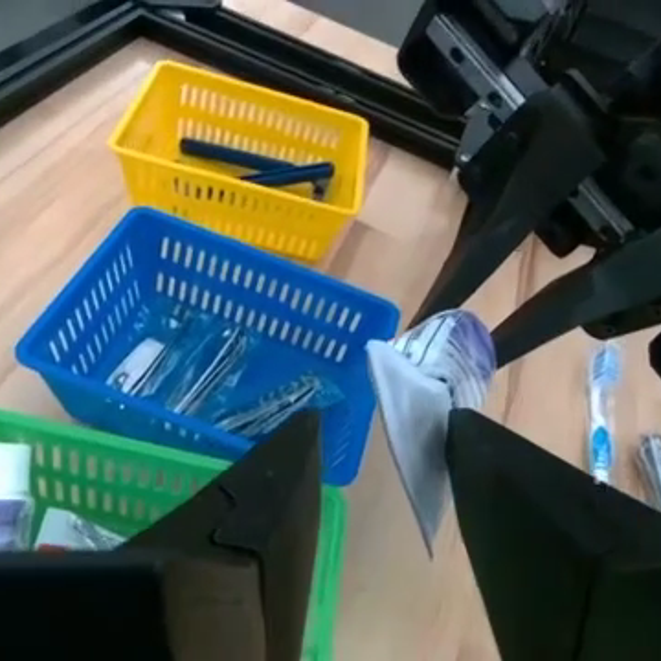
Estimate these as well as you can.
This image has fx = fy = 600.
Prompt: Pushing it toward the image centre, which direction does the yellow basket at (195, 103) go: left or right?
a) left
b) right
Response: b

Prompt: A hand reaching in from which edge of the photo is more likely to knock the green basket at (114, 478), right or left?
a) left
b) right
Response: a

